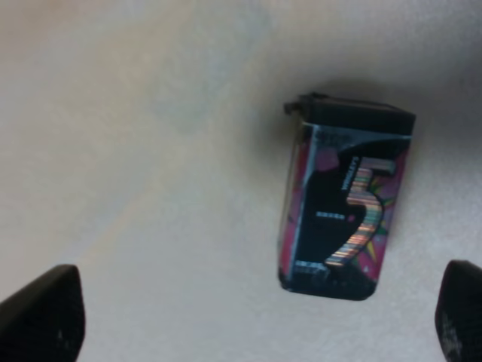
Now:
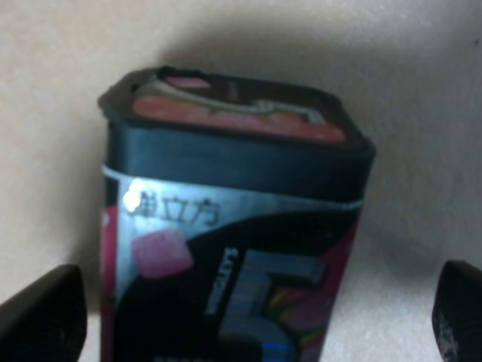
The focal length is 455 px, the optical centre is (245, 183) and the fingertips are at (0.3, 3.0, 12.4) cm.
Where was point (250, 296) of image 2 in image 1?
[362, 180]
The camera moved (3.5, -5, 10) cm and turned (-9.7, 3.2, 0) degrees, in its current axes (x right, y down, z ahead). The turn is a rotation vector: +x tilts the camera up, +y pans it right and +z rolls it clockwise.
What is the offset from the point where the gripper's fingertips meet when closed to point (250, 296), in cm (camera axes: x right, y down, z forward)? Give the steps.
In image 1: (362, 180)
Lens distortion: small
With the camera's turn undone = (362, 180) rotated by (9.7, -3.2, 0) degrees = (337, 103)
Parallax in y = 103 − 296 = -193 px
Pixels from centre = 103 − 183 = -80 px
Depth = (focal length × move down − pixels from centre × move ahead) / parallax = (455 × (-5) − (-80) × 10) / (-193) = (-2275 − (-800)) / (-193) = -1475 / (-193) = 7.6 cm
Right of the camera = (x − centre x) × depth / focal length = (250 − 245) × 7.6 / 455 = 0.1 cm
Down from the camera = (y − centre y) × depth / focal length = (296 − 183) × 7.6 / 455 = 1.9 cm
Offset = (right, down, depth) − fingertips = (0.1, 1.9, 7.6) − (0.3, 3.0, 12.4) = (-0.2, -1.1, -4.8) cm
Between the fingers? no
